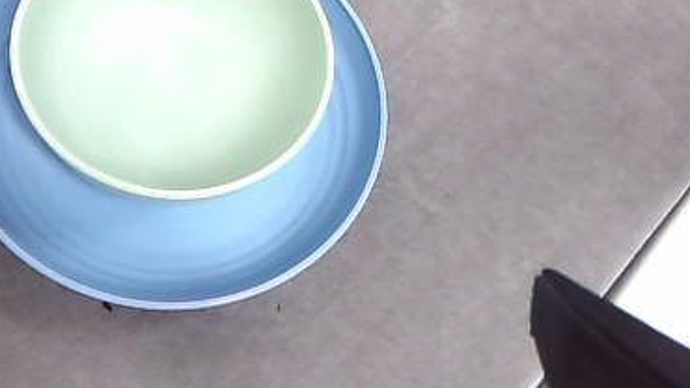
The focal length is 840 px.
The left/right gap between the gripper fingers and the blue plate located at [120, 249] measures 2.1 inches to the left.
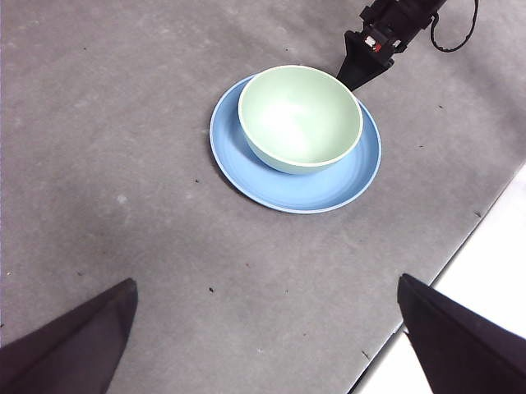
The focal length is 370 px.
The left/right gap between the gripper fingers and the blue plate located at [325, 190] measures 2.5 inches to the right.
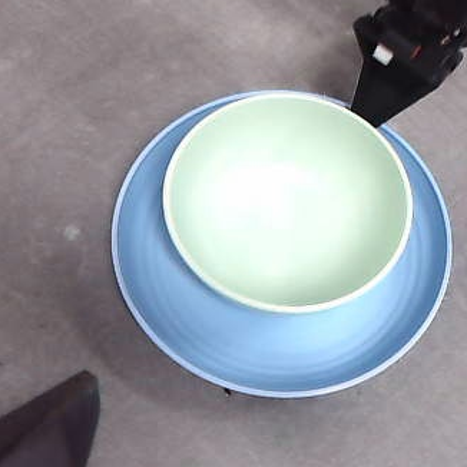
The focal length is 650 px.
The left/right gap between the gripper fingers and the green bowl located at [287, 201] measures 1.1 inches to the left.
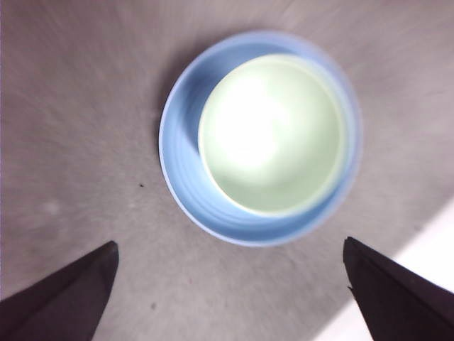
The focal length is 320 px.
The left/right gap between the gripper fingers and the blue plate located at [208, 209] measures 1.0 inches to the left.
